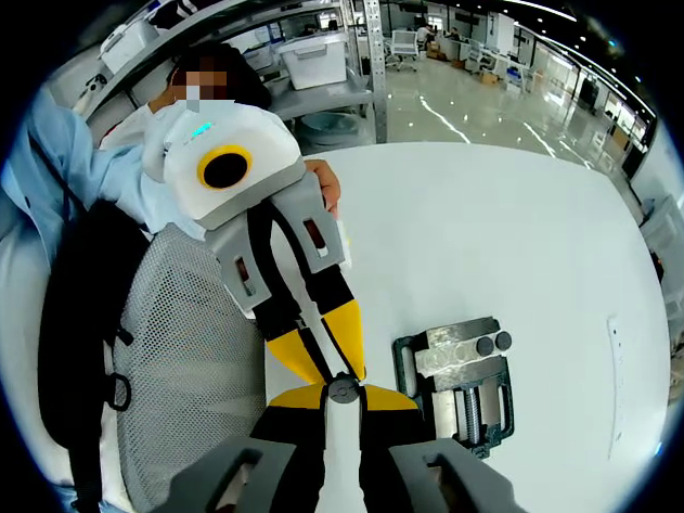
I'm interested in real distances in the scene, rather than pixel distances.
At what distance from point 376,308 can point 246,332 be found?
179 mm

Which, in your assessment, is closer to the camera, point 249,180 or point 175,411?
point 249,180

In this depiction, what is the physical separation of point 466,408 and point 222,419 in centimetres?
30.4

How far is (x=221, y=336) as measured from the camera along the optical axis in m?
0.260

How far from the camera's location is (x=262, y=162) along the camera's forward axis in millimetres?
99

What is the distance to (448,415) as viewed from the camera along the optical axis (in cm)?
16.6

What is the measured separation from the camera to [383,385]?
214mm

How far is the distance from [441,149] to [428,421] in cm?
46.7

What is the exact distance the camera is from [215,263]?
25.6 cm

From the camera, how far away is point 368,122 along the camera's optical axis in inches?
46.33

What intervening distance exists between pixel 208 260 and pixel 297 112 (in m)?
0.763

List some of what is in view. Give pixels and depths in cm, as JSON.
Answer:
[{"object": "small grey rubber stopper", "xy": [342, 389], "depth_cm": 10.9}]

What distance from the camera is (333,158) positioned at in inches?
16.60

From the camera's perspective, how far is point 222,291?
0.879ft

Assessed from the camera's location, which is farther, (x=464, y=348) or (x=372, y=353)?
(x=372, y=353)

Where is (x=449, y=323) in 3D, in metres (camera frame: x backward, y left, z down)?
(-0.238, -0.125, 0.077)

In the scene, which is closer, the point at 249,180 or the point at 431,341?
the point at 249,180

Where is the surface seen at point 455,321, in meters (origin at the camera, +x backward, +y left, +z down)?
(-0.238, -0.134, 0.075)
